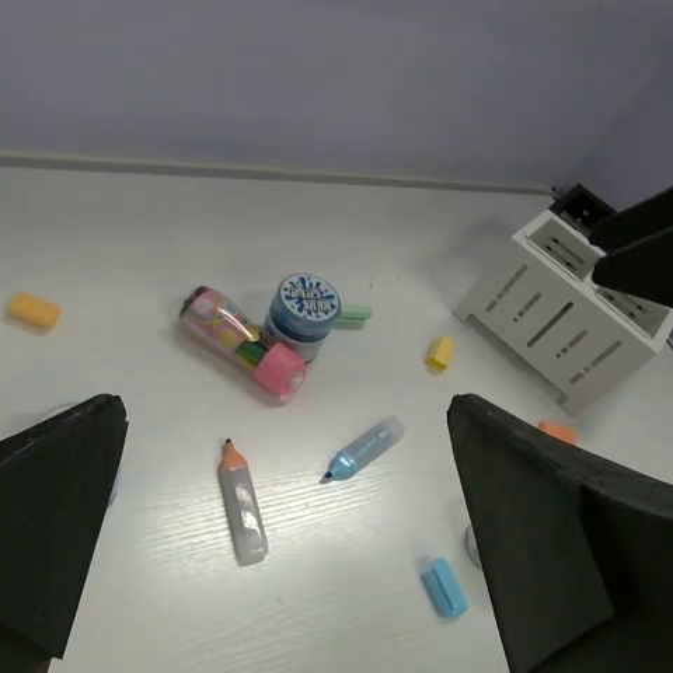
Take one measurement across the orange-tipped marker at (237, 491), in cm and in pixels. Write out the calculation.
Real size ~ 10.0 cm
Endpoints: (225, 442), (255, 562)
Apparent size = sqrt((255 - 225)**2 + (562 - 442)**2) = 124 px
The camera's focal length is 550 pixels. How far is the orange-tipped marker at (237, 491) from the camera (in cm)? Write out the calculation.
Depth = focal length * real size / apparent size = 550 * 10.0 / 124 = 44.4 cm
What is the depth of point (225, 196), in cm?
67.7
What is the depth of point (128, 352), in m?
0.502
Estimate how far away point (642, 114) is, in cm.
85.9
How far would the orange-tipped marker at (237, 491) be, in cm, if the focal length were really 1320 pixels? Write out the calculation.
Depth = focal length * real size / apparent size = 1320 * 10.0 / 124 = 106.5 cm
